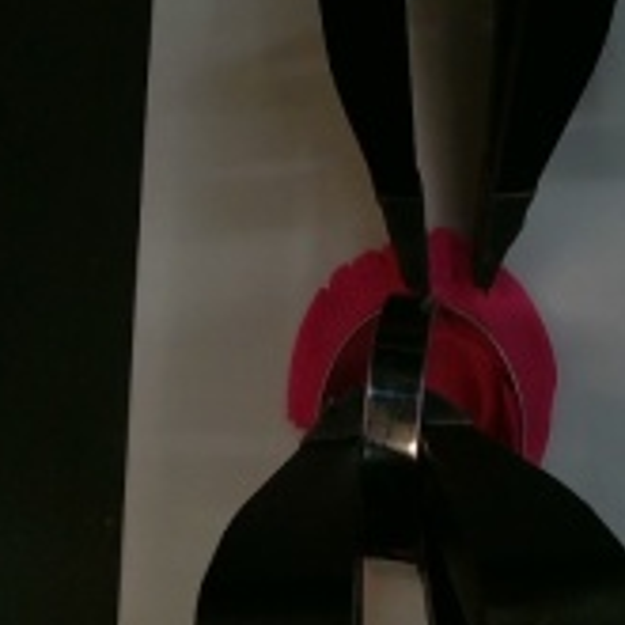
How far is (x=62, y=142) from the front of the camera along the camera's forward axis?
0.23 m

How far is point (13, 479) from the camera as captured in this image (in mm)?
211

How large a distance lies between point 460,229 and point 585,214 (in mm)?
39

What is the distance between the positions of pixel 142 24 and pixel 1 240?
8.0 cm

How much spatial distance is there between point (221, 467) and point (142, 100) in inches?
4.19

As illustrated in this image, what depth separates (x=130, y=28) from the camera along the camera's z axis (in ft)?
0.76

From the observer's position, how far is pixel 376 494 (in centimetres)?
10.4

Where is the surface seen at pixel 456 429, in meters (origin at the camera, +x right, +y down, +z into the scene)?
(0.027, 0.017, 0.110)

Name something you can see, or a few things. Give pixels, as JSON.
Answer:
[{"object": "dough", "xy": [520, 361]}]

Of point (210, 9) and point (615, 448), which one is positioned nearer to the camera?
point (615, 448)

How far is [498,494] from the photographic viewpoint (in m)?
0.09

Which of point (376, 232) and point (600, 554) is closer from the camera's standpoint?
point (600, 554)

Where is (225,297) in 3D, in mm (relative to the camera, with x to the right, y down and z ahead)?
(-29, -4, 204)

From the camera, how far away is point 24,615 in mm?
202

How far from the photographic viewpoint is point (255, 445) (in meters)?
0.19

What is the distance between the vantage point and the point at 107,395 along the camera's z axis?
20.8 centimetres

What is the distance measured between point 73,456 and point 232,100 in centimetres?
10.9
